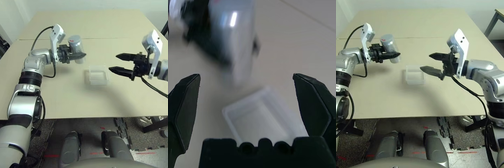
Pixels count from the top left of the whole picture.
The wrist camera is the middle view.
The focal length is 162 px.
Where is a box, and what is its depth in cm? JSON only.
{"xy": [263, 117], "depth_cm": 30.9}
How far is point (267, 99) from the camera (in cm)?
33.1
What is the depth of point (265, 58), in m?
0.426
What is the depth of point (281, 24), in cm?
54.4
